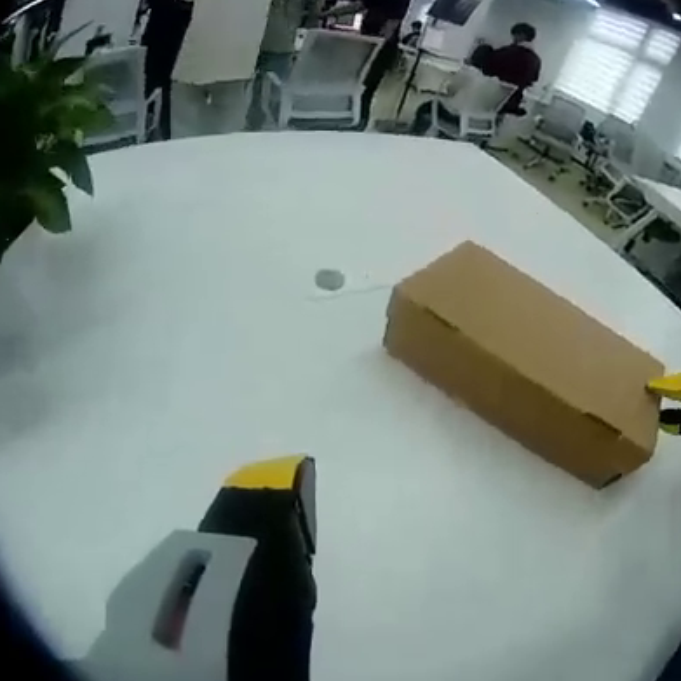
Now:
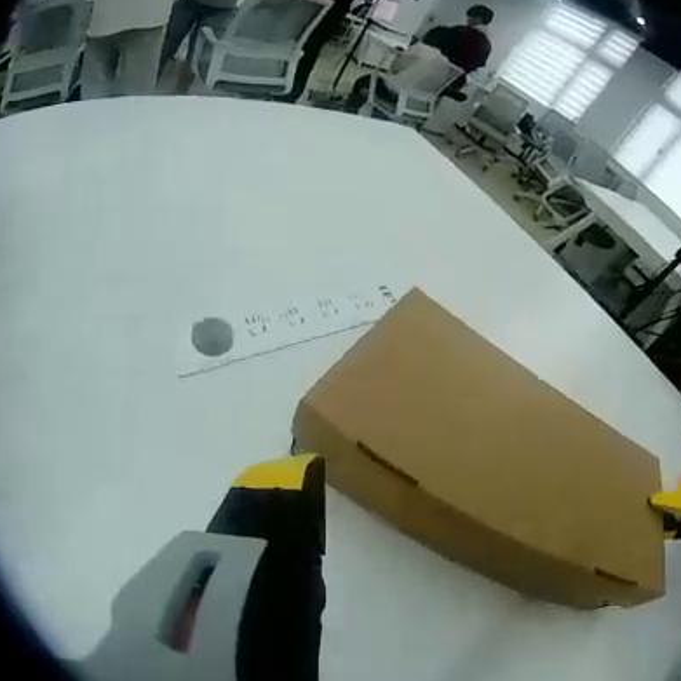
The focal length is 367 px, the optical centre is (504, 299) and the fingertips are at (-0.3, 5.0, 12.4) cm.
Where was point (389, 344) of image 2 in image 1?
[450, 264]
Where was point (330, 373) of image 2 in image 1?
[411, 276]
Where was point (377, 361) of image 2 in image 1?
[442, 271]
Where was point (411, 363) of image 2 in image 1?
[464, 275]
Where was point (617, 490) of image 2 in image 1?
[617, 371]
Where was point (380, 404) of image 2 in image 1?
[442, 292]
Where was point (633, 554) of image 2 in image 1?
[624, 412]
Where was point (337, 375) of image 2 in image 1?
[416, 276]
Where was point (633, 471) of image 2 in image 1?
[633, 364]
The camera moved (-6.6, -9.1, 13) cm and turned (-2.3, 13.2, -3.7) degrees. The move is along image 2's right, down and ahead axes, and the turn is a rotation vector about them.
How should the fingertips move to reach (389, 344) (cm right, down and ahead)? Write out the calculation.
In image 1: (450, 264)
Lens distortion: small
Corrected for the turn = (450, 264) rotated by (2.3, -13.2, 3.7) degrees = (362, 240)
Disparity in y = 240 − 344 = -104 px
Pixels from centre = 240 − 299 = -59 px
Depth = (focal length × move down − pixels from centre × move ahead) ÷ disparity = (367 × (-9.1) − (-59) × 13) ÷ (-104) = (-3339.7 − (-767)) ÷ (-104) = -2572.7 ÷ (-104) = 24.7 cm
Right of the camera ≈ -8.1 cm
Down from the camera ≈ 3.2 cm
From the fingertips = (right, down, depth) − fingertips = (-8.1, 3.2, 24.7) − (-0.3, 5.0, 12.4) = (-7.8, -1.8, 12.3) cm
Between the fingers? no
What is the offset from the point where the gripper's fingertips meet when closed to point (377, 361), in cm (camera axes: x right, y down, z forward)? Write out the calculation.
In image 1: (442, 271)
Lens distortion: small
Corrected for the turn = (442, 271) rotated by (2.3, -13.2, 3.7) degrees = (352, 247)
Disparity in y = 247 − 361 = -114 px
Pixels from centre = 247 − 299 = -52 px
Depth = (focal length × move down − pixels from centre × move ahead) ÷ disparity = (367 × (-9.1) − (-52) × 13) ÷ (-114) = (-3339.7 − (-676)) ÷ (-114) = -2663.7 ÷ (-114) = 23.4 cm
Right of the camera ≈ -8.5 cm
Down from the camera ≈ 4.2 cm
From the fingertips = (right, down, depth) − fingertips = (-8.5, 4.2, 23.4) − (-0.3, 5.0, 12.4) = (-8.2, -0.8, 11.0) cm
Between the fingers? no
